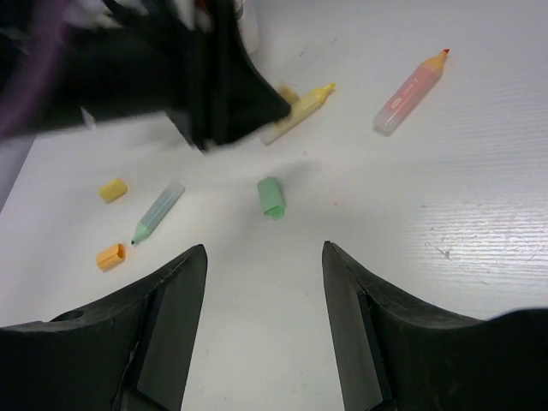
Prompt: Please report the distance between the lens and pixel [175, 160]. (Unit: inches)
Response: 18.7

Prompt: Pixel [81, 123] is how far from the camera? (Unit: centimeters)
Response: 19.1

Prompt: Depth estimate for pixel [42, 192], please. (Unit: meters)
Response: 0.625

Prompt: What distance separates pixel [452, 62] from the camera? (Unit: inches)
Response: 13.1

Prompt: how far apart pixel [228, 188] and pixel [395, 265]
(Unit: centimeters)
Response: 21.3

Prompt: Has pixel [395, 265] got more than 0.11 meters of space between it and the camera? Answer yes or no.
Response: Yes

